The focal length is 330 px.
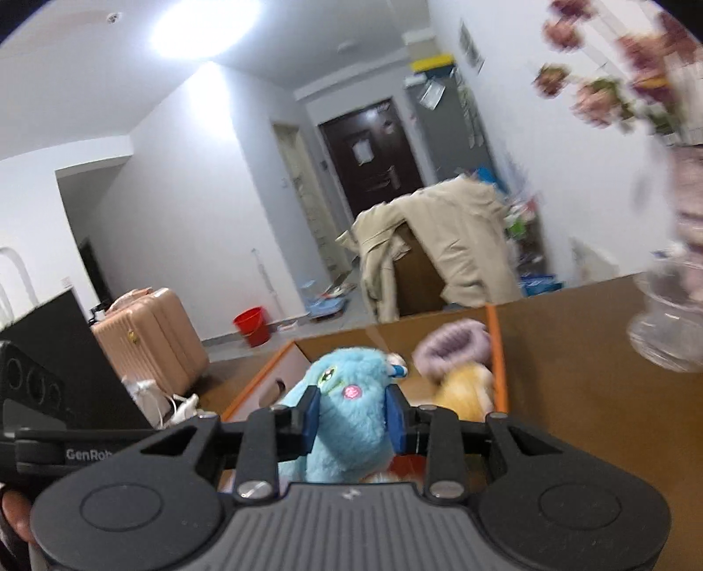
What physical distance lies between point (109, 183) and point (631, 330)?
4490 mm

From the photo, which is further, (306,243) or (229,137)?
(306,243)

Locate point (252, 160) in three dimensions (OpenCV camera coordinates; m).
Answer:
(-0.910, -1.409, 2.604)

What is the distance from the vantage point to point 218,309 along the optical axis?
3.246 metres

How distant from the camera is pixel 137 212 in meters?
2.956

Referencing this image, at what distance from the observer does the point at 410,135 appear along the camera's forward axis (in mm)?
3984

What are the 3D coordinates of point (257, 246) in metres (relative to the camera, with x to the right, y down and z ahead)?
(-0.876, -0.638, 2.825)

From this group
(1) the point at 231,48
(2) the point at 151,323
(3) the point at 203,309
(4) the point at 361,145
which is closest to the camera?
(2) the point at 151,323

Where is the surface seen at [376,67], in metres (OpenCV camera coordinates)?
(0.302, -3.315, 3.419)

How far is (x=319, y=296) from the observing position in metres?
3.266

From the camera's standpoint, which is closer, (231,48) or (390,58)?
(231,48)

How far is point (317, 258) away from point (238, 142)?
1.530 meters

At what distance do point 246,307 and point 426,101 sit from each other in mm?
2593

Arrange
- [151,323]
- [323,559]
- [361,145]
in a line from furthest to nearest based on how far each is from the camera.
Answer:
[361,145]
[151,323]
[323,559]

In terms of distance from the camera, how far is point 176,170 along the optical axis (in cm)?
264.0

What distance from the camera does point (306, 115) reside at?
13.344 ft

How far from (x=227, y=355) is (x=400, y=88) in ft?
13.298

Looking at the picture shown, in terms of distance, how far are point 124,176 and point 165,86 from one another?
1210 mm

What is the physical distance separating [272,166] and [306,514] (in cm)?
336.7

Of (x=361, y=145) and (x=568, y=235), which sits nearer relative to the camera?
(x=568, y=235)

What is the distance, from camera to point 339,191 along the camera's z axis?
458.9 centimetres

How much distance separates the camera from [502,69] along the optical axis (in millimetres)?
1162

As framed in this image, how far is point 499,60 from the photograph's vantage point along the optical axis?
1.130 meters
